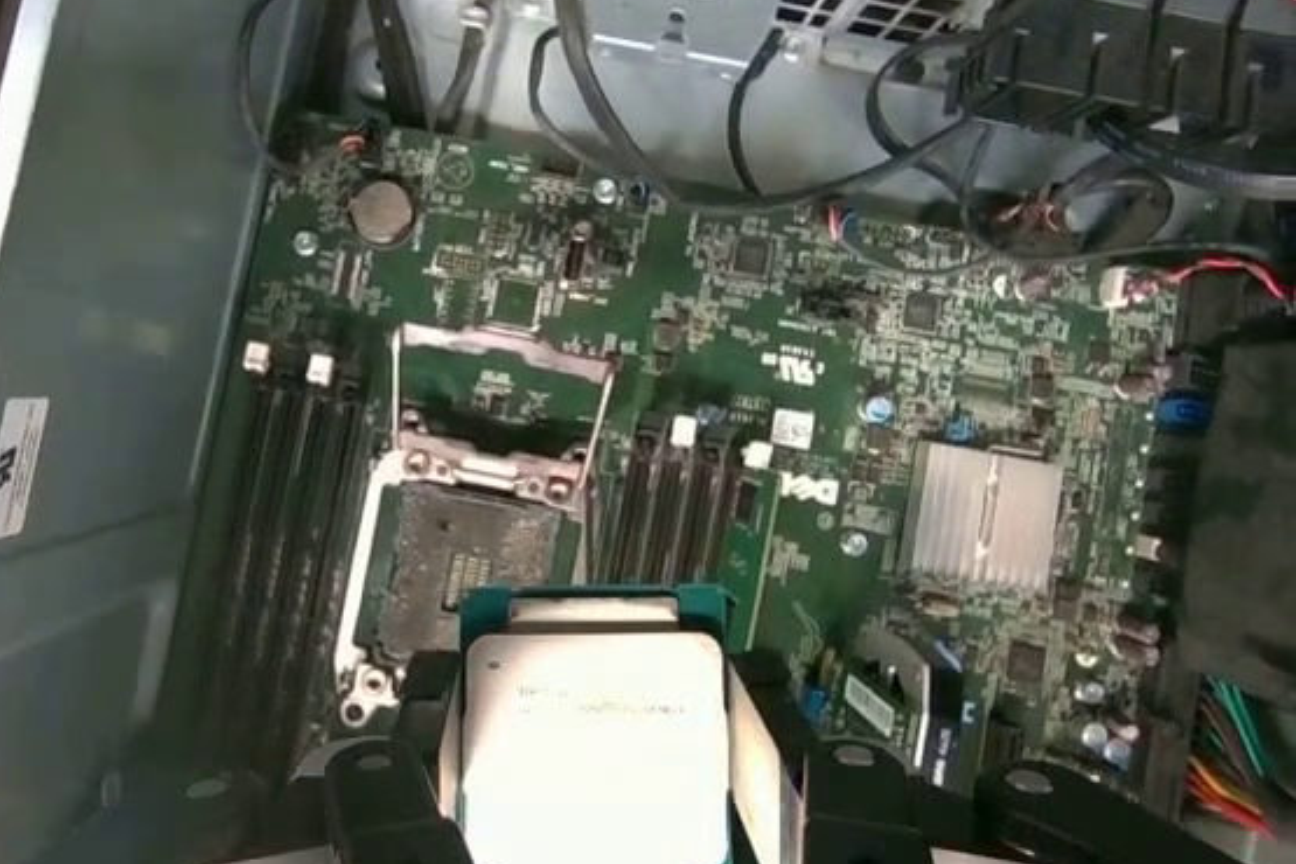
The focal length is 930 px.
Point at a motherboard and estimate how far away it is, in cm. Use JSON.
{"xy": [514, 370], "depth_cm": 30.4}
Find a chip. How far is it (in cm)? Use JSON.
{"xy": [925, 307], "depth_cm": 30.4}
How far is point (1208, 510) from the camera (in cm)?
26.9
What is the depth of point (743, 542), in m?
0.30
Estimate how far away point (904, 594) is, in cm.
29.8
